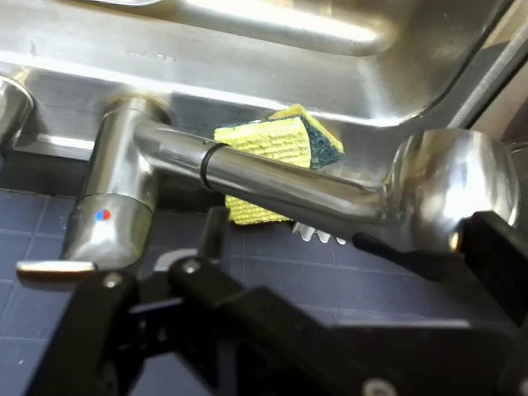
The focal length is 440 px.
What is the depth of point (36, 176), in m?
0.414
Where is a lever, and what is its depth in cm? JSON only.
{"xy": [55, 268], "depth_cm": 16.7}
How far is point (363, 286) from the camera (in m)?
0.459
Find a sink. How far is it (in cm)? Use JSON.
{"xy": [95, 40], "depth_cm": 35.5}
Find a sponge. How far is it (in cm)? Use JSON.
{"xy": [270, 138], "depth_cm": 33.3}
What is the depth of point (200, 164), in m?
0.269
